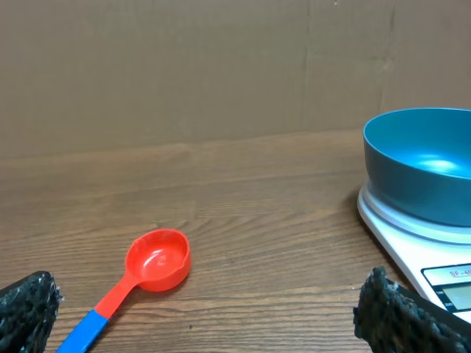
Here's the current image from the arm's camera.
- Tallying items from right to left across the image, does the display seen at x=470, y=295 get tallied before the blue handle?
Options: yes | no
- yes
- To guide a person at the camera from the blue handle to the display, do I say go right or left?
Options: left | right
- right
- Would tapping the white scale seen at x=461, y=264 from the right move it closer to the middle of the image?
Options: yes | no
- yes
